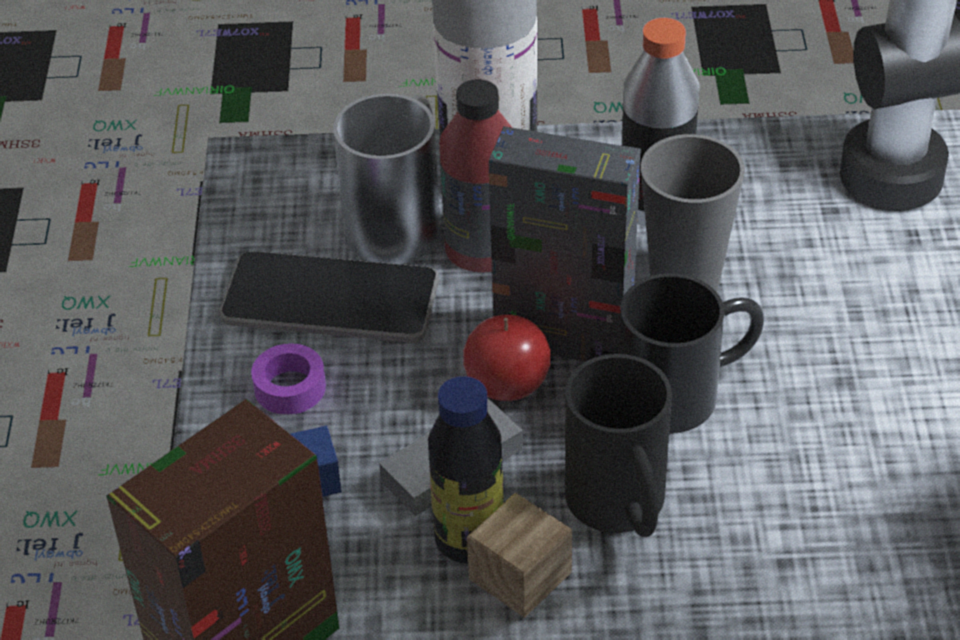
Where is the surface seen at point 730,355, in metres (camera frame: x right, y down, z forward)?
(0.174, 0.025, 1.341)

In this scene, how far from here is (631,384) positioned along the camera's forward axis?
4.120 feet

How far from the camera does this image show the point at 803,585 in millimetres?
1234

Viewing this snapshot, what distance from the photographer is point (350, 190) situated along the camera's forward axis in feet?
4.629

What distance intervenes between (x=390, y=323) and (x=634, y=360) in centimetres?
22.8

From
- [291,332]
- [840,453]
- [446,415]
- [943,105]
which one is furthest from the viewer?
[943,105]

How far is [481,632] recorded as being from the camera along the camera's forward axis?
1215mm

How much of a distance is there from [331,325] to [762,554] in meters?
0.356

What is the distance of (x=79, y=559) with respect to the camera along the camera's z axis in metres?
2.427

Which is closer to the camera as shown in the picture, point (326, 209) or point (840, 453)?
point (840, 453)

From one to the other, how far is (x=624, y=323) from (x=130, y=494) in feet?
1.201

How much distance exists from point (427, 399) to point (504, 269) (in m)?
0.108

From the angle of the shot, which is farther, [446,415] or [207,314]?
[207,314]

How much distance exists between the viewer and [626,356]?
124.1 centimetres

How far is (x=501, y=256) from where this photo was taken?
1.323 meters

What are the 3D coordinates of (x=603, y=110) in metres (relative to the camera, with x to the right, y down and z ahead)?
(0.193, -0.327, 3.016)

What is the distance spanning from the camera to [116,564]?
2.420m

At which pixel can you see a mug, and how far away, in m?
(684, 321), 1.338 m
